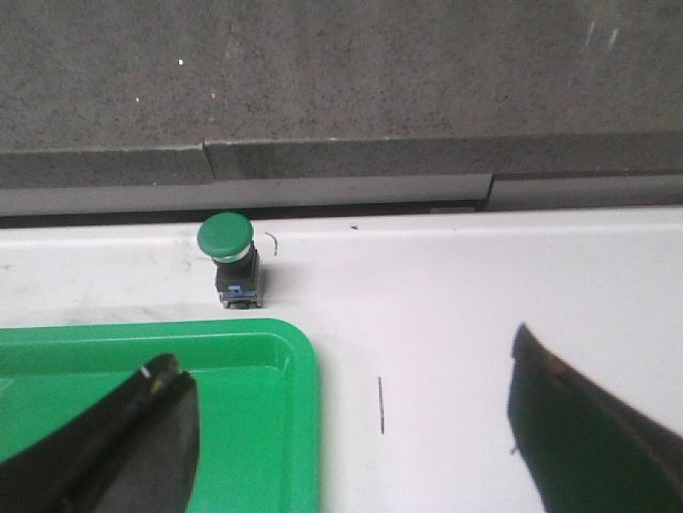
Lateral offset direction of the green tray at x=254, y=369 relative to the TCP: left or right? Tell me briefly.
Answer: It's left for the green tray.
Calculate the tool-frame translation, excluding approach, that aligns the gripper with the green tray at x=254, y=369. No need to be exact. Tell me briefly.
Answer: It's 6 cm to the left and 14 cm down.
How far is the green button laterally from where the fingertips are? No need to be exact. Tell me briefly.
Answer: Something like 8 cm to the left.
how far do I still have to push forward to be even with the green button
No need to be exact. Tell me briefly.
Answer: 24 cm forward.
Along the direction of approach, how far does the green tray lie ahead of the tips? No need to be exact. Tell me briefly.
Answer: Still 22 cm.
